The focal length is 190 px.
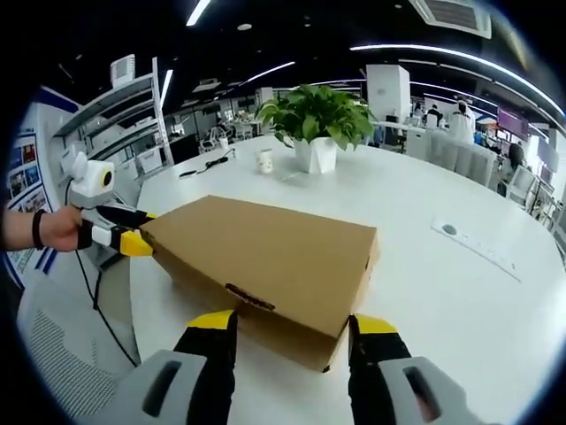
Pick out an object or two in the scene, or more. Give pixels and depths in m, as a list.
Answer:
- box [265, 265]: 0.138 m

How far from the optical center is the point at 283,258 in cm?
14.5

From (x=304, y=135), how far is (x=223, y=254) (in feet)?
1.31

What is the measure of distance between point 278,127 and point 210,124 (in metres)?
6.26

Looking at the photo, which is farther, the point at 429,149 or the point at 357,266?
the point at 429,149

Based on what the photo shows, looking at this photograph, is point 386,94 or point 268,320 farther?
point 386,94

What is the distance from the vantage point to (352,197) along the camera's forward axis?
1.500 ft

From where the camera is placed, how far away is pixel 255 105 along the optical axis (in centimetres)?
565.5

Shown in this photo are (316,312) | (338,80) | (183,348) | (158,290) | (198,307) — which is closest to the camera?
(183,348)

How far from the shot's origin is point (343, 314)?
0.308 ft

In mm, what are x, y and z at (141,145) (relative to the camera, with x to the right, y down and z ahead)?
(-4765, -2640, 4045)

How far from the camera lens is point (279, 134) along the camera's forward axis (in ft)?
2.09

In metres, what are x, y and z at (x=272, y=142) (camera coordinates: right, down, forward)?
(-0.134, -0.601, 1.208)

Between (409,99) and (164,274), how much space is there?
655.1cm

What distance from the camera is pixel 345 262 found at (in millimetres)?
136

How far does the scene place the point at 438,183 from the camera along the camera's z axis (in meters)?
0.51

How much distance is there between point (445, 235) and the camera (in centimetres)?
30.1

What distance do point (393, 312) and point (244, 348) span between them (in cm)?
19.4
